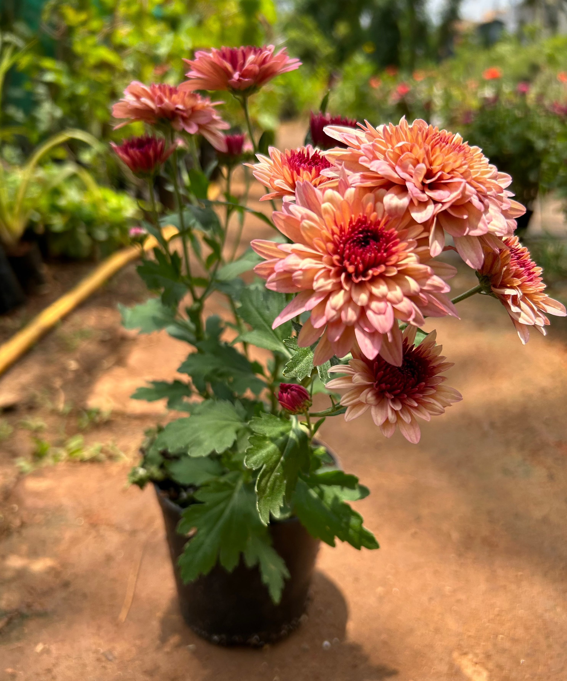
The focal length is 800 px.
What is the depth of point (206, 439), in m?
0.541
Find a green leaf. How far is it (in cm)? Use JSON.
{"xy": [229, 534], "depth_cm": 56.6}
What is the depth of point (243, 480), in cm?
58.2
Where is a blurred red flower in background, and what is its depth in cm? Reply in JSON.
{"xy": [237, 68], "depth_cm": 50.8}
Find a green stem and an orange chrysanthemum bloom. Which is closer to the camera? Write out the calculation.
Green stem: at (181, 219), depth ≈ 58.5 cm
Orange chrysanthemum bloom: at (351, 271), depth ≈ 38.6 cm
Compare the depths: 38.6 < 58.5
Closer to the camera: orange chrysanthemum bloom
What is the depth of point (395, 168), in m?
0.395
